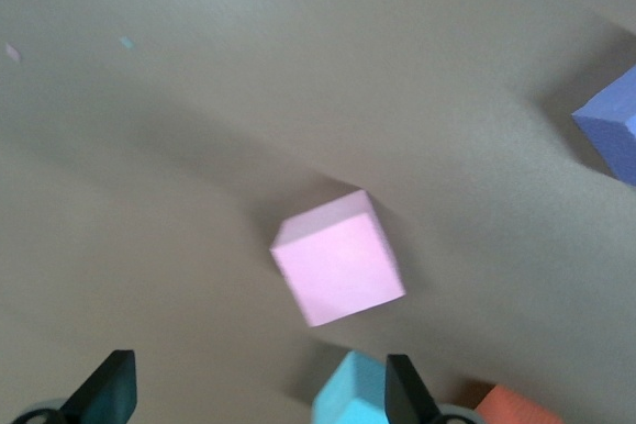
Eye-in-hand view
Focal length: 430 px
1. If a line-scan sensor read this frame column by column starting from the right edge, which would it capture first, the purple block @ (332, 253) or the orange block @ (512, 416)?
the orange block
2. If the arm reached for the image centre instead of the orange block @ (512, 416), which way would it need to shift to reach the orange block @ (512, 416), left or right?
right
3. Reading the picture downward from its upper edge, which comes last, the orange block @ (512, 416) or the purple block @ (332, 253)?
the orange block
